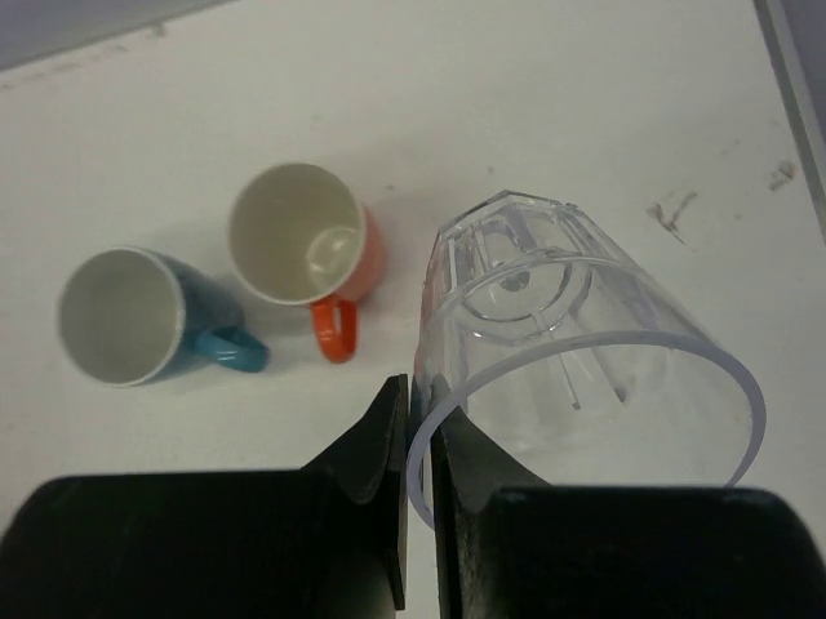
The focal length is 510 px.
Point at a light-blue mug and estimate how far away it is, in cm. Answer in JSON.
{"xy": [138, 312], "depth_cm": 33.2}
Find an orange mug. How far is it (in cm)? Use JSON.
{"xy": [305, 244], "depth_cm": 36.6}
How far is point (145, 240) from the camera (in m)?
0.40
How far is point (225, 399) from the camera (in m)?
0.38
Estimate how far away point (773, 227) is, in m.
0.35
